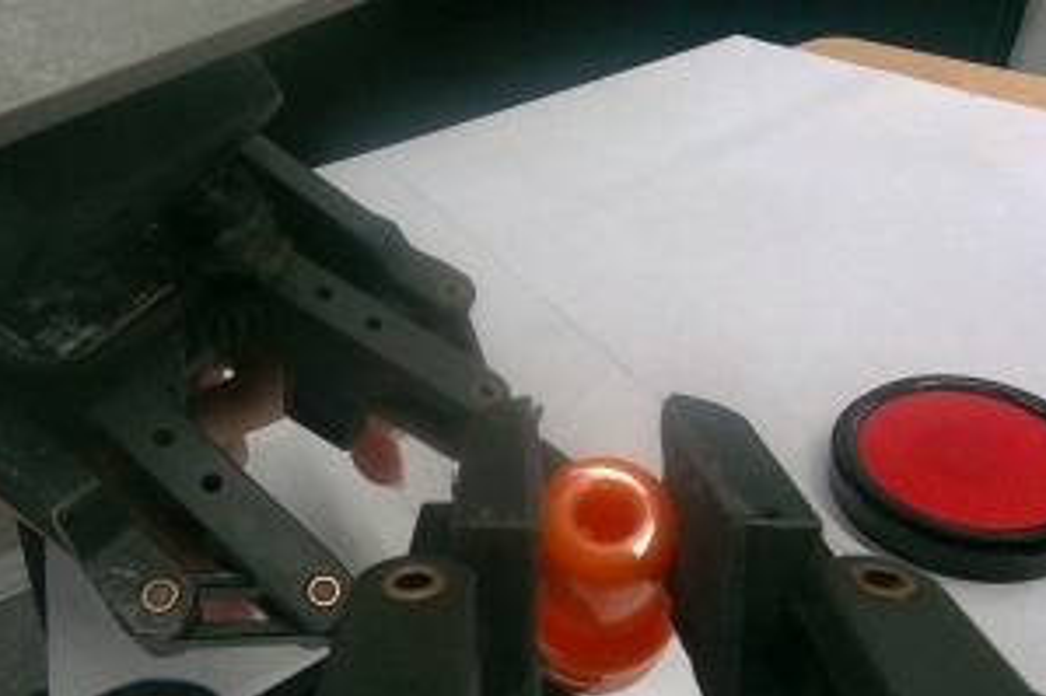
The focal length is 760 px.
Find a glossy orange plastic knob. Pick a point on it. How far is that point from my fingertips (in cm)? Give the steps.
Where the fingertips would meet: at (594, 463), depth ~ 11.2 cm
Glossy orange plastic knob: at (610, 529), depth ~ 9.4 cm
Forward = object depth - fingertip depth = 9.4 - 11.2 = -1.8 cm
Right of the fingertips ~ 0.1 cm
Down from the fingertips ~ 0.7 cm
Distance = sqrt(forward**2 + right**2 + down**2) = sqrt((-1.8)**2 + 0.1**2 + 0.7**2) = 1.9 cm
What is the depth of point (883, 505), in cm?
19.7
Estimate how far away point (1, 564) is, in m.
1.222
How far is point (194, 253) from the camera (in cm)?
12.4
